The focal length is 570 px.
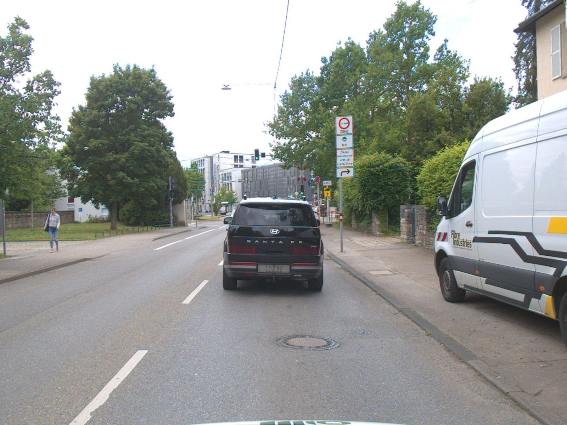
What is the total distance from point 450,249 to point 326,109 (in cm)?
3856

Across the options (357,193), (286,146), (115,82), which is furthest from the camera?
(286,146)

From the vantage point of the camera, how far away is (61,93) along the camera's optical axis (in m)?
16.5

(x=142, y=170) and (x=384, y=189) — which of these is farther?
(x=142, y=170)

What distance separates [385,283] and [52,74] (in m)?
11.0

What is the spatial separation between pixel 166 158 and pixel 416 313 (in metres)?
34.4

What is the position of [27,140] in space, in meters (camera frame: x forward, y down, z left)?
(17.21, -2.08, 7.75)

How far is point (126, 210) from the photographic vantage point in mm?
53423

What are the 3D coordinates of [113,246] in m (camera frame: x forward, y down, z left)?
(26.73, 1.53, 7.98)

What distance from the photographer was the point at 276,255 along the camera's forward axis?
32.2 ft

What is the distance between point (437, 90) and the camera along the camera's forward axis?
115 ft

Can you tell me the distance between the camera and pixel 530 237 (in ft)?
21.1

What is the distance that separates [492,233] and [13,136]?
14.1 m

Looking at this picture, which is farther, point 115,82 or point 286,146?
point 286,146

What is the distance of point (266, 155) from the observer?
49377 mm

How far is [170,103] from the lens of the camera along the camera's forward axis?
4081 centimetres

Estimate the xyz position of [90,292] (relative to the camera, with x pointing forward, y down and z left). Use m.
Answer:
(10.78, 1.45, 3.65)

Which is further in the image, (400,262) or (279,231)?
(400,262)

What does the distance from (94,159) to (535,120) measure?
3649 centimetres

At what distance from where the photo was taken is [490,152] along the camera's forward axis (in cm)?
756

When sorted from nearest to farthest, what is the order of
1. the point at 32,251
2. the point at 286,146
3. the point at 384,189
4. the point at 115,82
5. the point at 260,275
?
the point at 260,275
the point at 32,251
the point at 384,189
the point at 115,82
the point at 286,146

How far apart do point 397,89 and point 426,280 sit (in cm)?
2998

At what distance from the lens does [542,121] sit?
6.28 m
